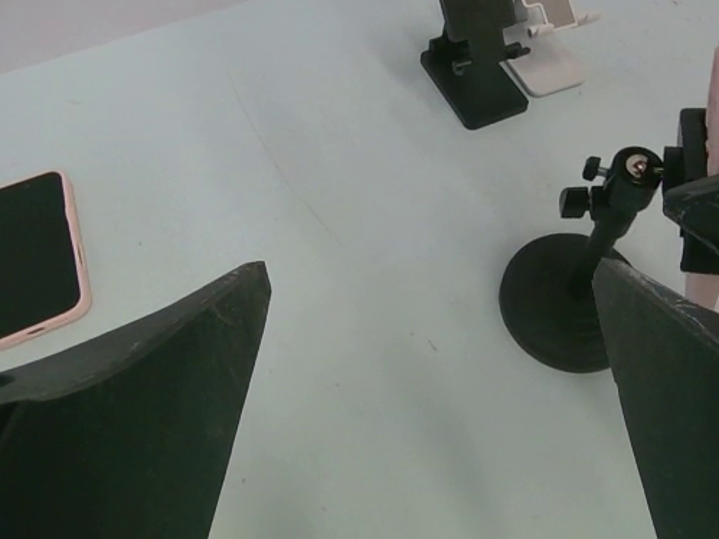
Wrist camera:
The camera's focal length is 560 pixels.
Moving the pink-cased phone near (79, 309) the least distance sideways to touch a side border, which border, left or right, would it touch?
Answer:
Left.
Which gripper side, right or left, should face the pink-cased phone for a sideways push, as the camera sees it?
Answer:
Left.
